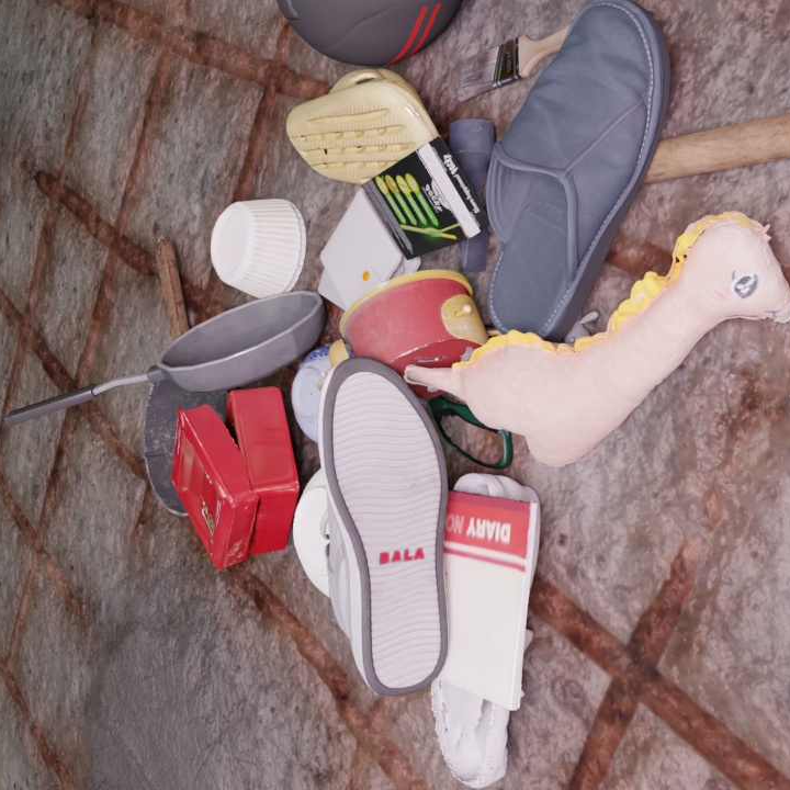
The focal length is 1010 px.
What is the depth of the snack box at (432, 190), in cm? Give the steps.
Edge pixels: (407, 155), (462, 243)
Physical size parallel to the image plane ≈ 8.8 cm
Size in pixels = √((462 − 407)² + (243 − 155)²) = 104 px
Distance = focal length × physical size ÷ size in pixels = 1010 × 8.8 ÷ 104 = 85.5 cm
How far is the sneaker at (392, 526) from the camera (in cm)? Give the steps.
Edge pixels: (377, 361), (396, 695)
Physical size parallel to the image plane ≈ 27.0 cm
Size in pixels = √((396 − 377)² + (695 − 361)²) = 335 px
Distance = focal length × physical size ÷ size in pixels = 1010 × 27.0 ÷ 335 = 81.4 cm
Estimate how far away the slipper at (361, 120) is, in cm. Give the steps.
Edge pixels: (304, 160), (415, 90)
Physical size parallel to the image plane ≈ 12.4 cm
Size in pixels = √((415 − 304)² + (160 − 90)²) = 131 px
Distance = focal length × physical size ÷ size in pixels = 1010 × 12.4 ÷ 131 = 95.6 cm
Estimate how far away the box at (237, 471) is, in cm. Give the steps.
Edge pixels: (233, 390), (233, 565)
Physical size parallel to the image plane ≈ 17.8 cm
Size in pixels = 565 − 390 = 175 px
Distance = focal length × physical size ÷ size in pixels = 1010 × 17.8 ÷ 175 = 102.7 cm
